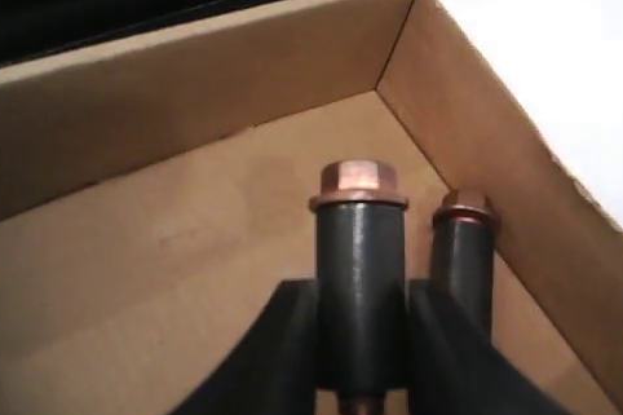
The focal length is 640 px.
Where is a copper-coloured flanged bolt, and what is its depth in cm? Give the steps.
Position in the image: (354, 179)
Opposite edges: (321, 185), (397, 182)
Span in pixels = sqrt((397 - 321)^2 + (185 - 182)^2) = 76 px
Real span: about 1.5 cm
Distance from the camera = focal length * real span / span in pixels = 640 * 1.5 / 76 = 12.6 cm
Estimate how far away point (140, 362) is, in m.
0.161
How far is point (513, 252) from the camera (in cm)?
19.2
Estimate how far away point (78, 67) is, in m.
0.142
